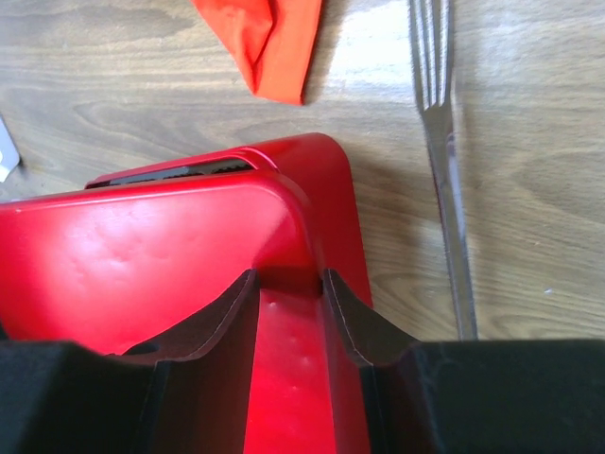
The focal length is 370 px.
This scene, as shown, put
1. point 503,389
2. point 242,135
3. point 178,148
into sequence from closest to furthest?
point 503,389 < point 242,135 < point 178,148

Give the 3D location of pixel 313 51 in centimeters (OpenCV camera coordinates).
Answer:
(0.4, -8.8, 18.4)

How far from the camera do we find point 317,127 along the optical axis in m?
0.196

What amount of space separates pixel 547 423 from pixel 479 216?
145mm

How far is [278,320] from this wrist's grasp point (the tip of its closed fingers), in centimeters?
1.9

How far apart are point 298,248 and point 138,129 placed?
0.224 metres

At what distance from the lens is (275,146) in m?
0.161

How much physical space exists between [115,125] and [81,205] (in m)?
0.184

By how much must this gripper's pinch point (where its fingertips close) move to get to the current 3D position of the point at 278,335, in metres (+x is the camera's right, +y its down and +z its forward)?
(-0.005, 0.025, 0.007)

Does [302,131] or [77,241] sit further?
[302,131]

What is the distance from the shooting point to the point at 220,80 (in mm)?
227

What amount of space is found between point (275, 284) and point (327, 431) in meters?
0.080

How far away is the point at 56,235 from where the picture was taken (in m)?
0.171

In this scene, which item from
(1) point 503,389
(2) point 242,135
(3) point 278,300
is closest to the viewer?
(1) point 503,389

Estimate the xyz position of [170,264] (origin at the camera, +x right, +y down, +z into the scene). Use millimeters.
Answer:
(-57, 15, 157)

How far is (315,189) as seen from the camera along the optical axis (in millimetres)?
155

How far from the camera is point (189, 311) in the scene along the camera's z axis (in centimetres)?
16.5

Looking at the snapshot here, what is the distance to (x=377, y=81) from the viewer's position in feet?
0.556

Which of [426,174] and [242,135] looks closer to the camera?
[426,174]

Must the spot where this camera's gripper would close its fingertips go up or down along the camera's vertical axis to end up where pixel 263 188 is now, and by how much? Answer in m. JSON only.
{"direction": "up", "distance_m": 0.034}

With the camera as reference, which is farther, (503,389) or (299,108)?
(299,108)

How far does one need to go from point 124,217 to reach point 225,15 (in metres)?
0.117

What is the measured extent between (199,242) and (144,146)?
0.187m

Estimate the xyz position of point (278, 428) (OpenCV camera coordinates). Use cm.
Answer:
(-1.3, 9.7, 17.9)

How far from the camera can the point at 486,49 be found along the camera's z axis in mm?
141

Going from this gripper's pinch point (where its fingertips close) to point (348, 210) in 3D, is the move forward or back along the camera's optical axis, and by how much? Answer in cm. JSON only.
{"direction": "forward", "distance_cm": 3.7}

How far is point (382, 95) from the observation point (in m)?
0.170
